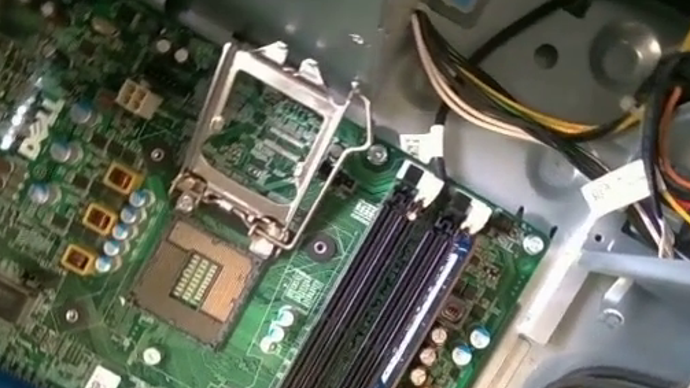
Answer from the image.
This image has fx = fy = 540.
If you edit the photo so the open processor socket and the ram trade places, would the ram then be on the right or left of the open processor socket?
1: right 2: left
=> 2
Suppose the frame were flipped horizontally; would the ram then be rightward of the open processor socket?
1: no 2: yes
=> 1
